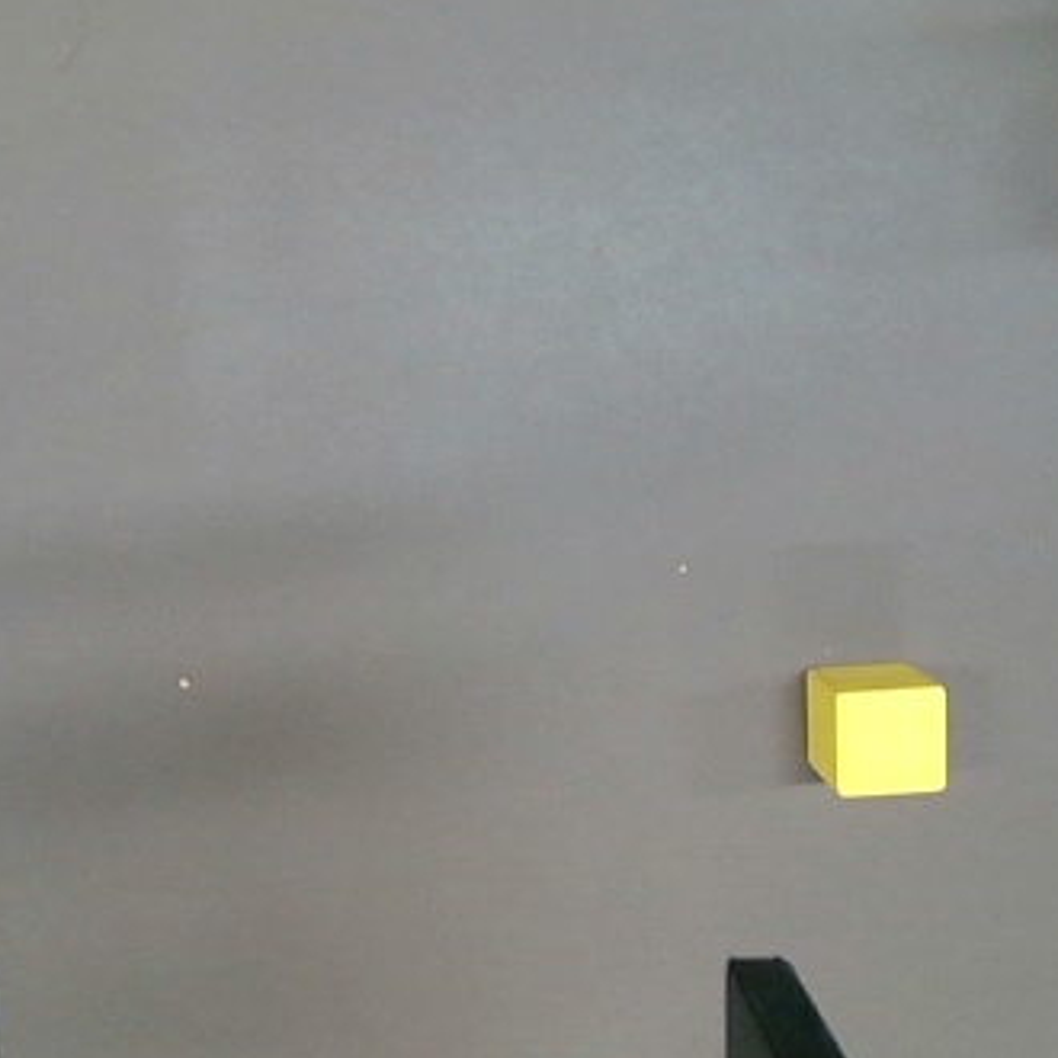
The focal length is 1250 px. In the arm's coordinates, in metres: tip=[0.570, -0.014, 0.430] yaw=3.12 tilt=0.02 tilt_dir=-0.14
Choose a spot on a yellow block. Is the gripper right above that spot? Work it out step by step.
Yellow block: at (873, 713)
Going straight down, the gripper lands at: (433, 556)
Offset right in the picture ≈ 0.197 m
Offset up in the picture ≈ -0.067 m
Picture right, in the arm's axes = (cos(yaw), sin(yaw)) = (cos(3.12), sin(3.12)) = (-1.000, 0.022)
Picture up, in the arm's axes = (-sin(yaw), cos(yaw)) = (-0.022, -1.000)
Move = offset right × picture right + offset up × picture up = 0.197 × (-1.000, 0.022) + (-0.067) × (-0.022, -1.000) = (-0.196, 0.071) m
New position = tip + move = (0.570, -0.014) + (-0.196, 0.071) = (0.374, 0.057) m
Length of the move = √((-0.196)² + 0.071²) = 0.208 m
Lined up (within 0.02 m)? 0.208 ≥ 0.02, so no
